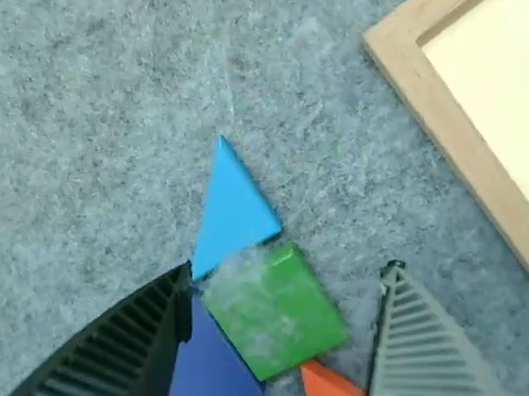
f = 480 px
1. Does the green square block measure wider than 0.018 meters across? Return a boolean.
true
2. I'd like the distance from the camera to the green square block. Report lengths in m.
0.151 meters from the camera.
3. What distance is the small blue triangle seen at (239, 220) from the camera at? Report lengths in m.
Around 0.146 meters.
